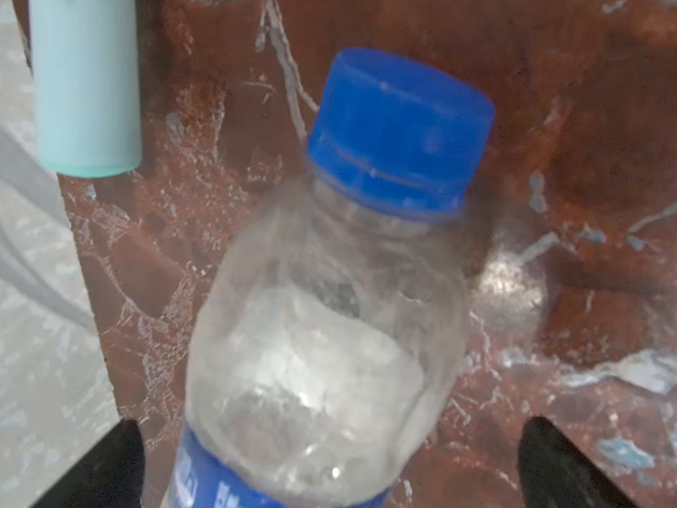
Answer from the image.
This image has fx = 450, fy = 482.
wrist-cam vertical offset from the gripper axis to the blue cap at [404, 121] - 2.6 inches up
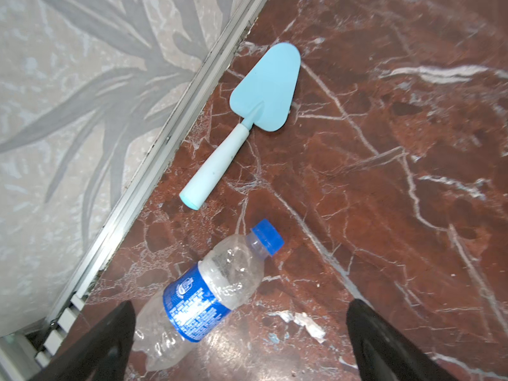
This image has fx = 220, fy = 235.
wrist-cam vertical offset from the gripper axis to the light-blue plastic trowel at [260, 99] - 2.6 inches up
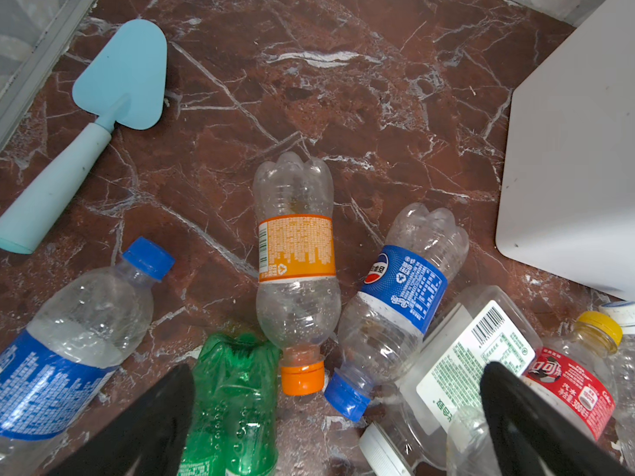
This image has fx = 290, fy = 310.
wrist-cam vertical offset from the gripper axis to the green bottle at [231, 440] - 4.2 inches down
